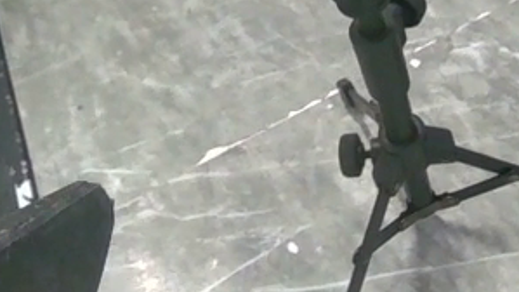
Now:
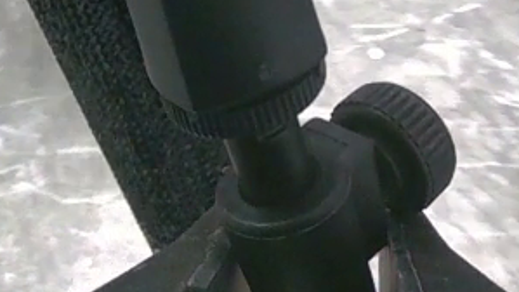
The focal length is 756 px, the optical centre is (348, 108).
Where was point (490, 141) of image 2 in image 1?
out of view
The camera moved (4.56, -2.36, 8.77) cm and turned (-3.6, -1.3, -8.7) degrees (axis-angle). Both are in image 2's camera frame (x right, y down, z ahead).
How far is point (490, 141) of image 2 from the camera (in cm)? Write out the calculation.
In image 1: out of view, so can't triangulate
Depth by eye ≈ 35.8 cm
